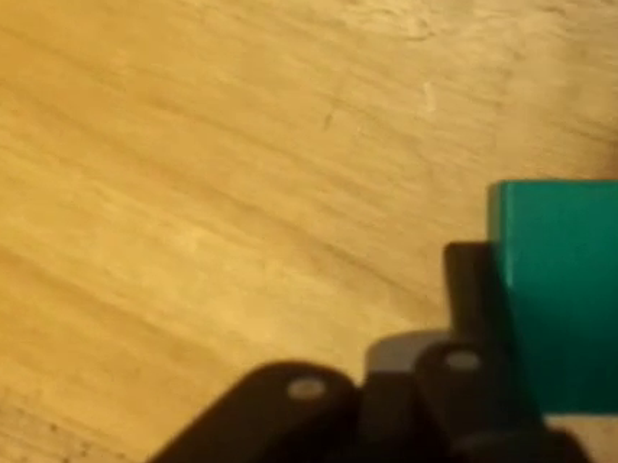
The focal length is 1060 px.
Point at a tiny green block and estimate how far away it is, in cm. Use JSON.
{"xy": [607, 245], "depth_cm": 15.0}
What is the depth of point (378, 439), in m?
0.119
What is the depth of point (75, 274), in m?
0.344
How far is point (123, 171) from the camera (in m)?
0.337
